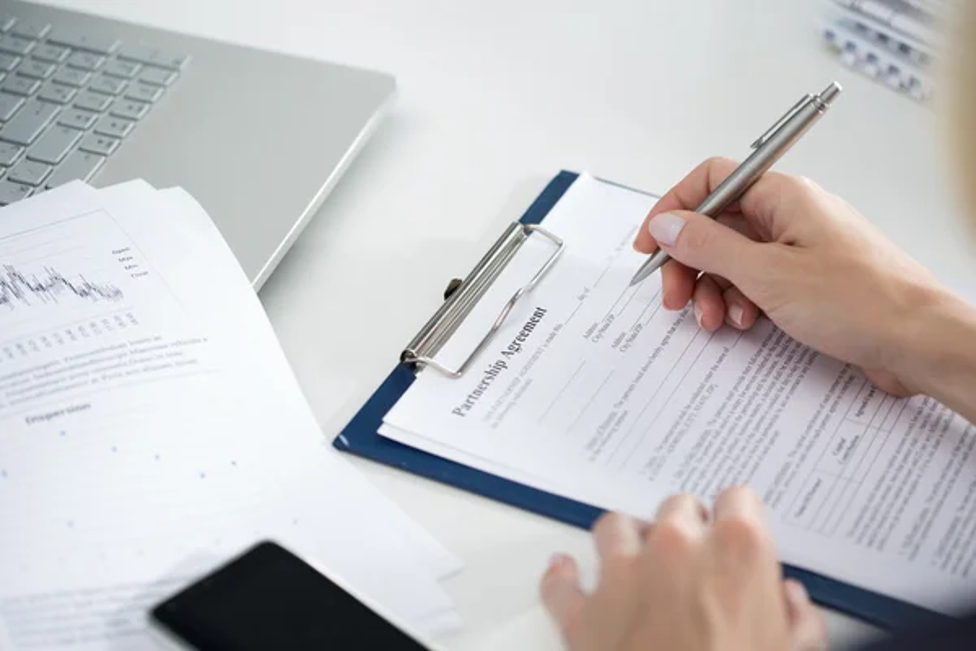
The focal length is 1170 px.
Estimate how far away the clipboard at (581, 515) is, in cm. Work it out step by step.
Edge pixels: (560, 170), (929, 620)
Actual size: about 36.3 cm
Apparent size = sqrt((929 - 560)^2 + (620 - 170)^2) = 582 px
Depth = focal length * actual size / apparent size = 1170 * 36.3 / 582 = 73.0 cm
